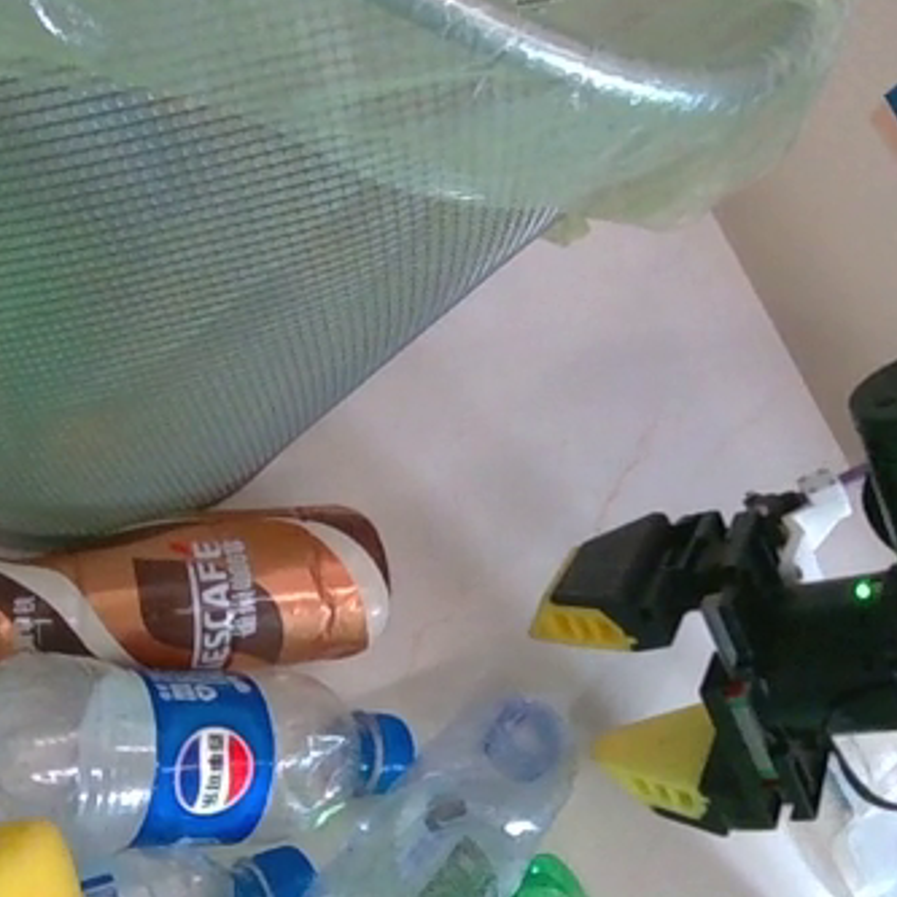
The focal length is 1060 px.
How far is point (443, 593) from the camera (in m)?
0.48
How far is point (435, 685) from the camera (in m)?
0.46
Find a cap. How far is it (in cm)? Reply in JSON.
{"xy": [389, 744], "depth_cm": 39.0}
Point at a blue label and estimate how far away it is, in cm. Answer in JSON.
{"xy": [214, 717], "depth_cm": 33.0}
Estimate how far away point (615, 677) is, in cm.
52.2
